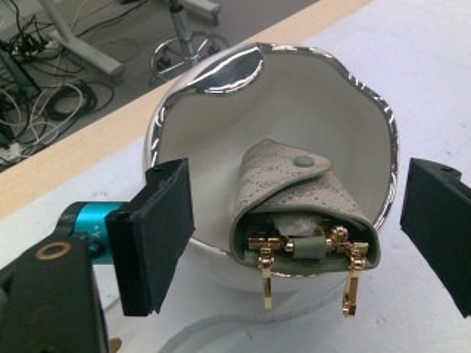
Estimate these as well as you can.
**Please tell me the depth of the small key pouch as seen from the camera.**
13.2cm from the camera.

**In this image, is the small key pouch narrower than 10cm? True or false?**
True

